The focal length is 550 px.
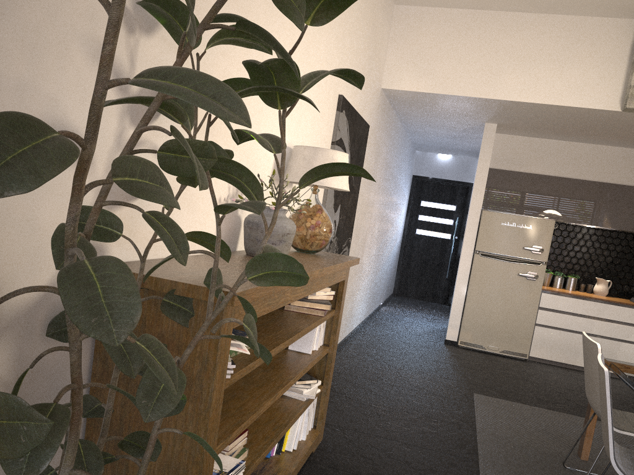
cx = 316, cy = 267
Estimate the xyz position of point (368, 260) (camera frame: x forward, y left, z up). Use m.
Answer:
(6.78, -0.64, 0.09)

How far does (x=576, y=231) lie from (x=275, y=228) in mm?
5688

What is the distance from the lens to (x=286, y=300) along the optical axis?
2.14 metres

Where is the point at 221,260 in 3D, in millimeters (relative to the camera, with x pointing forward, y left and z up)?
(2186, 381, 30)

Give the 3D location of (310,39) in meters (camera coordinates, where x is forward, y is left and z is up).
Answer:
(3.18, 0.04, 1.32)

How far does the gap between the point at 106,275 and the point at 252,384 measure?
1865 mm

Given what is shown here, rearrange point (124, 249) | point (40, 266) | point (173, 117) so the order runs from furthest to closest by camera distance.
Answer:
point (124, 249)
point (40, 266)
point (173, 117)

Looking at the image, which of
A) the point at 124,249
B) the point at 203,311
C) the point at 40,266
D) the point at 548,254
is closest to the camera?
the point at 40,266

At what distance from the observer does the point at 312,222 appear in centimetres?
300

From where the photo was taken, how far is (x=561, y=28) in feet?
16.8

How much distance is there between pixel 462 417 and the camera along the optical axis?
426 centimetres

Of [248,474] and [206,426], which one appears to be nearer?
[206,426]

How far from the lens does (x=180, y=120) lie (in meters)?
1.17

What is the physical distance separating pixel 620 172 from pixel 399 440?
16.5 ft

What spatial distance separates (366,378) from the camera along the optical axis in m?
4.89

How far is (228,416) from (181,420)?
0.45 meters

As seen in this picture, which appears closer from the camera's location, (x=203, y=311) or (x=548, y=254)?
(x=203, y=311)

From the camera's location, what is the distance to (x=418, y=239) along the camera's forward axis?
1028 cm

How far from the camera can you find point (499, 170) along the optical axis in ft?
22.3

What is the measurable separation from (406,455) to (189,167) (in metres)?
2.80

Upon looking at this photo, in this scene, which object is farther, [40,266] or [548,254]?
[548,254]

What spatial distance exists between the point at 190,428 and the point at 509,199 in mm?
6004

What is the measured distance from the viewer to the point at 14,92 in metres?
1.25
